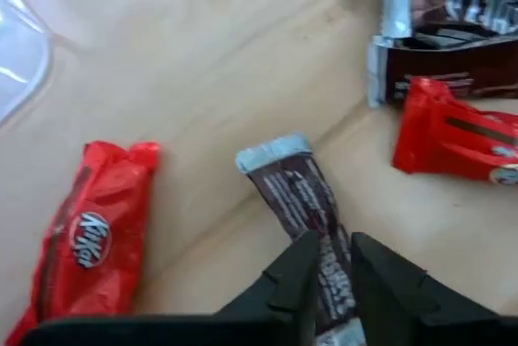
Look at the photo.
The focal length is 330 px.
Question: If the image were rotated by 180 degrees, would the red bar at x=84, y=246 lie to the left or right of the dark brown bar at x=301, y=200?
Answer: Right

Question: If a divider were set up midway between the dark brown bar at x=301, y=200 and the red bar at x=84, y=246, which compartment would the red bar at x=84, y=246 end up in, from the camera's view: right or left?
Answer: Left

